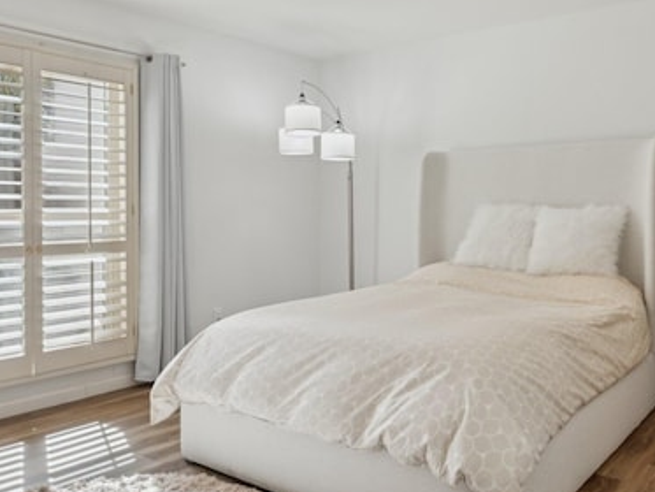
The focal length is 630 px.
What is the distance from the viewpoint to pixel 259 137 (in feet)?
16.3

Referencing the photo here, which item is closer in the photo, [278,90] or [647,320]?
[647,320]

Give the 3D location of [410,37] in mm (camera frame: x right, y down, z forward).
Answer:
(627, -1577, 4633)

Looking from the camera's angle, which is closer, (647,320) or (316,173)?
(647,320)

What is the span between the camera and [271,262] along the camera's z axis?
5109mm

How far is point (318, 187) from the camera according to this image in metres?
5.47

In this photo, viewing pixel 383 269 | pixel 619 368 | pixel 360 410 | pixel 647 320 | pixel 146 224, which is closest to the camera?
pixel 360 410

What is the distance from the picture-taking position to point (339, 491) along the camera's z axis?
2.25 m

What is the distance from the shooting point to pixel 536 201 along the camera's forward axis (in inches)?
154

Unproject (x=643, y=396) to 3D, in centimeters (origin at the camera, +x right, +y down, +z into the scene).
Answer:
(165, 79, 313)

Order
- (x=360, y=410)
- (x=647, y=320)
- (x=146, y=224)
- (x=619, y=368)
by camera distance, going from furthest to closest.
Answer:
1. (x=146, y=224)
2. (x=647, y=320)
3. (x=619, y=368)
4. (x=360, y=410)

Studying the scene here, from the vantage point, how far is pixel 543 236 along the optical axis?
3.56m

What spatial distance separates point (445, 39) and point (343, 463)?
336 centimetres

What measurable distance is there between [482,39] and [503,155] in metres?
0.90

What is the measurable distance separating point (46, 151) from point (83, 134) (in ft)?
0.85

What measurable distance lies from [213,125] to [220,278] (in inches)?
44.0

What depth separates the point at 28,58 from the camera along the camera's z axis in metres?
3.71

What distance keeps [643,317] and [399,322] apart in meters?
1.51

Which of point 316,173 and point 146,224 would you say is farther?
point 316,173

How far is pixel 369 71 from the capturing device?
504 centimetres

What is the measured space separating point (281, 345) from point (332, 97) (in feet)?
10.7

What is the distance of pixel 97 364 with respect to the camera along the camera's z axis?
4.09 m

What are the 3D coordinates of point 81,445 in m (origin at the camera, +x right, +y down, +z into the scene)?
(-1.16, 0.95, 3.24)
